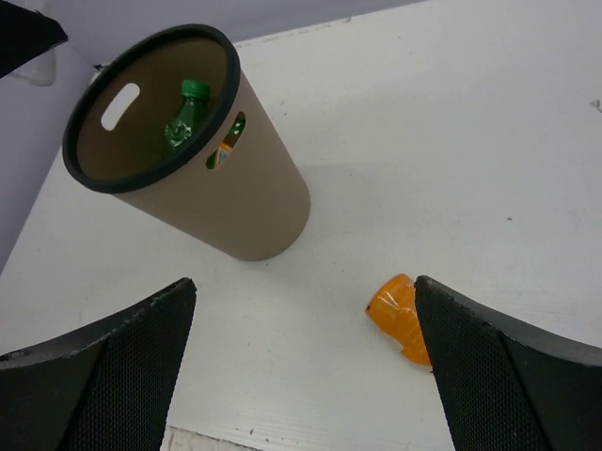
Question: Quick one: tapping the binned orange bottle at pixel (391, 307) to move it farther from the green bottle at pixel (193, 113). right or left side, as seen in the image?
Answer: left

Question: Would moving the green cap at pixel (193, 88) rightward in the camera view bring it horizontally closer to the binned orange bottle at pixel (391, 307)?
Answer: yes

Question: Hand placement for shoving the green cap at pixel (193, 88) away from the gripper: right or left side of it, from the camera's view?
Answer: right

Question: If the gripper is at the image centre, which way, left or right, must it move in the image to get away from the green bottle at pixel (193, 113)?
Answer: right

